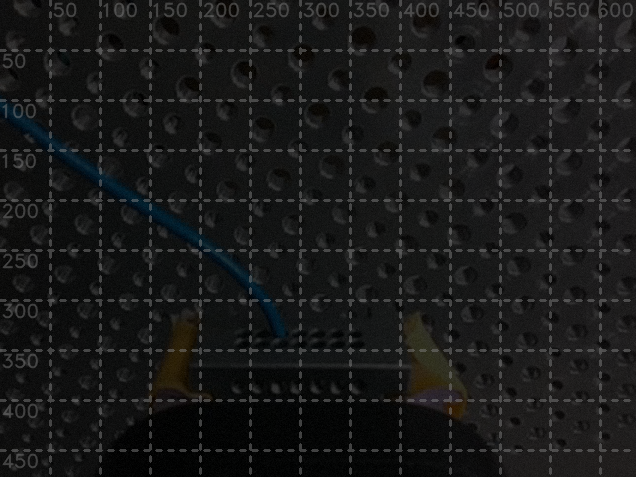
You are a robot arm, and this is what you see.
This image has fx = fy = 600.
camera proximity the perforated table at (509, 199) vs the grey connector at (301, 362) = grey connector
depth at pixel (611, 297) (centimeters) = 24.8
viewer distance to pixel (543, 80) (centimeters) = 20.2
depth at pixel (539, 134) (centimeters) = 21.1
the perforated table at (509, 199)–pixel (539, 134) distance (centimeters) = 2.6
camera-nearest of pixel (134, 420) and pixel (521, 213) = pixel (521, 213)
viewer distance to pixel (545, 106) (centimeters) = 20.6
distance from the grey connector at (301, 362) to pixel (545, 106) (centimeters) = 14.4
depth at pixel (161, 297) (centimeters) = 25.3
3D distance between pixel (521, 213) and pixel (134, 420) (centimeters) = 20.8
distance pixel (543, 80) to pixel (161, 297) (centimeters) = 16.8
